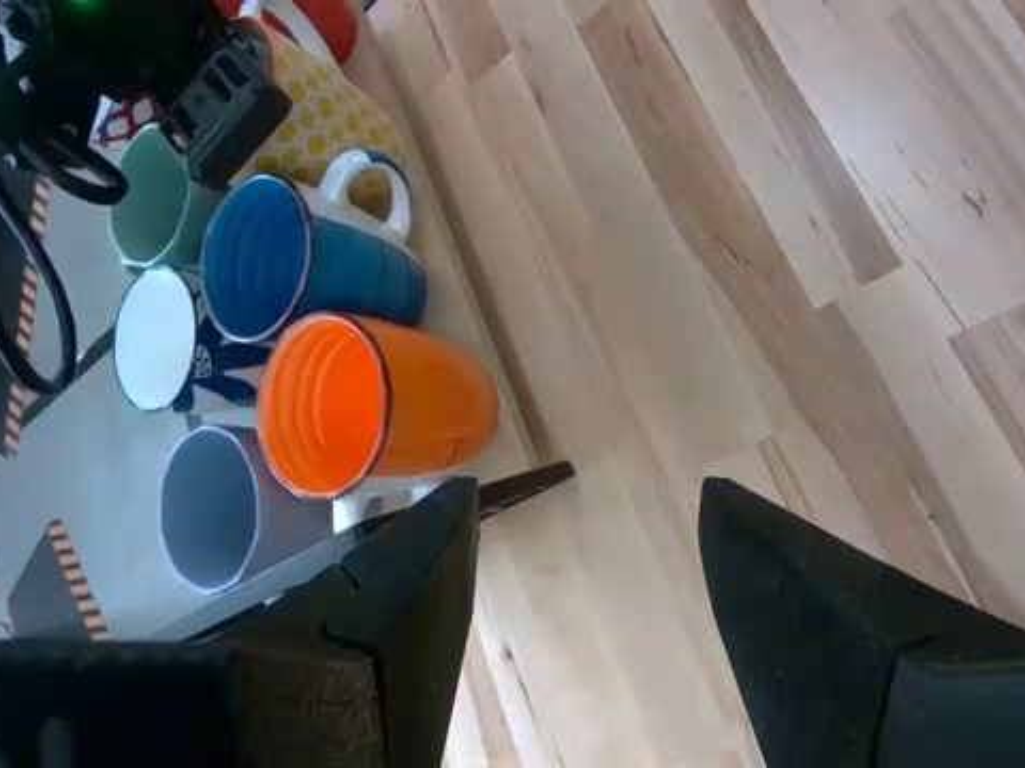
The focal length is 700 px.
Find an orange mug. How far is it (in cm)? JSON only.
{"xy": [387, 444], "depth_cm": 29.9}
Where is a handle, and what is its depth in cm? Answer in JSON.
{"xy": [357, 161], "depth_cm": 35.0}
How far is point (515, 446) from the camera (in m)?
0.38
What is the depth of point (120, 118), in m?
0.43
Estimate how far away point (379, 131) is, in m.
0.41
